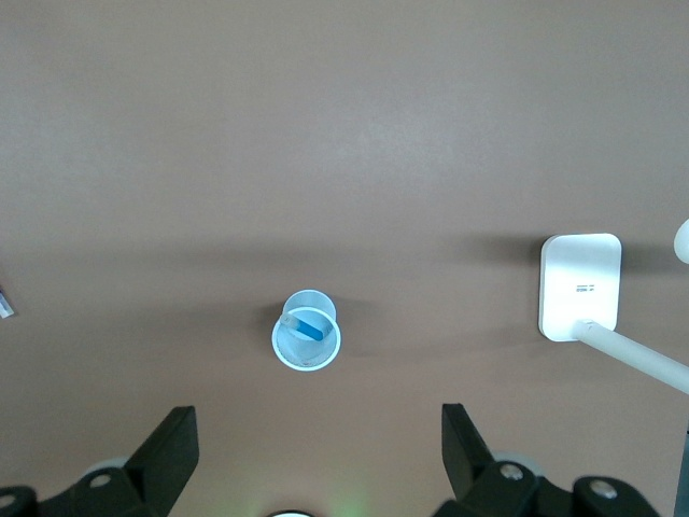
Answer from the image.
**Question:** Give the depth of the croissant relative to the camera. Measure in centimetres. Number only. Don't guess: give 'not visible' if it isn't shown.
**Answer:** not visible

